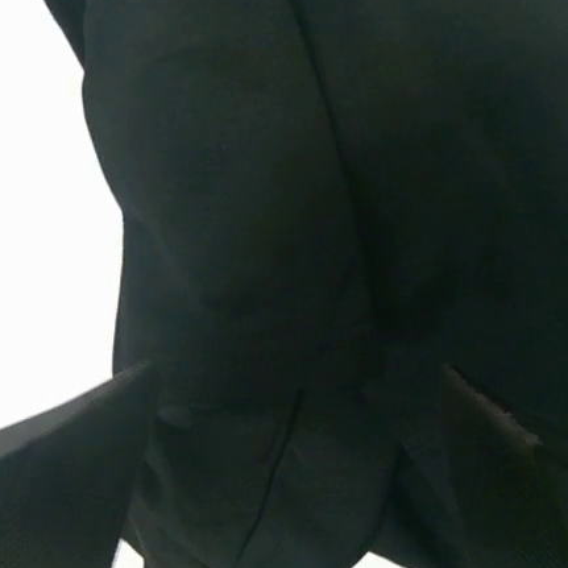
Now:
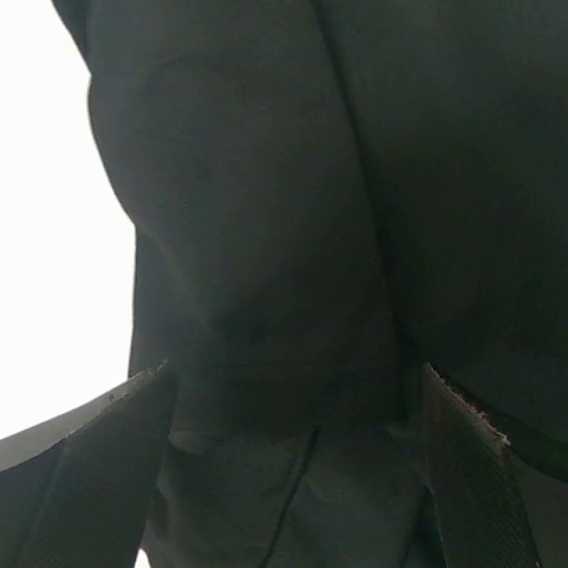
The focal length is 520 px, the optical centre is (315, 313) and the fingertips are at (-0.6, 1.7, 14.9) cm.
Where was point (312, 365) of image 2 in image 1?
[297, 335]
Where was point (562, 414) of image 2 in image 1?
[520, 376]
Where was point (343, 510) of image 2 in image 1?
[325, 473]
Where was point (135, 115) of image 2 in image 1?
[133, 107]
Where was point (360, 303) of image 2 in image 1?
[341, 278]
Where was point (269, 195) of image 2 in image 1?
[255, 180]
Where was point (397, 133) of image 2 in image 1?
[371, 126]
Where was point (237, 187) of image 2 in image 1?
[226, 173]
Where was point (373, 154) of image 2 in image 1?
[348, 143]
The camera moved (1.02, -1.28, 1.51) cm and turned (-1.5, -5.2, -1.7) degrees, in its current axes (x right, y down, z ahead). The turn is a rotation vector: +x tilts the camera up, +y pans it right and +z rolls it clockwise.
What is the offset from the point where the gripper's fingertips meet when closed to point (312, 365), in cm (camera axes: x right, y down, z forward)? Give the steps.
In image 1: (297, 335)
Lens distortion: small
With the camera's turn undone = (297, 335) rotated by (1.5, 5.2, 1.7) degrees = (344, 322)
Shift in y = 322 - 365 = -43 px
Pixels from centre = 322 - 313 = 9 px
Depth = (focal length * move down - pixels from centre * move ahead) / shift = (520 * (-1.28) - 9 * 1.51) / (-43) = (-665.6 - 13.59) / (-43) = -679.19 / (-43) = 15.8 cm
Right of the camera = (x - centre x) * depth / focal length = (312 - 315) * 15.8 / 520 = -0.1 cm
Down from the camera = (y - centre y) * depth / focal length = (365 - 313) * 15.8 / 520 = 1.6 cm
From the fingertips = (right, down, depth) - fingertips = (-0.1, 1.6, 15.8) - (-0.6, 1.7, 14.9) = (0.5, -0.1, 0.9) cm
Between the fingers? maybe
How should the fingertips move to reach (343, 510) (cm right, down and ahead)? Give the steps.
In image 1: (325, 473)
Lens distortion: small
With the camera's turn undone = (325, 473) rotated by (1.5, 5.2, 1.7) degrees = (368, 460)
Shift in y = 460 - 510 = -50 px
Pixels from centre = 460 - 313 = 147 px
Depth = (focal length * move down - pixels from centre * move ahead) / shift = (520 * (-1.28) - 147 * 1.51) / (-50) = (-665.6 - 221.97) / (-50) = -887.57 / (-50) = 17.8 cm
Right of the camera = (x - centre x) * depth / focal length = (343 - 315) * 17.8 / 520 = 1.0 cm
Down from the camera = (y - centre y) * depth / focal length = (510 - 313) * 17.8 / 520 = 6.7 cm
From the fingertips = (right, down, depth) - fingertips = (1.0, 6.7, 17.8) - (-0.6, 1.7, 14.9) = (1.6, 5.0, 2.9) cm
Between the fingers? no
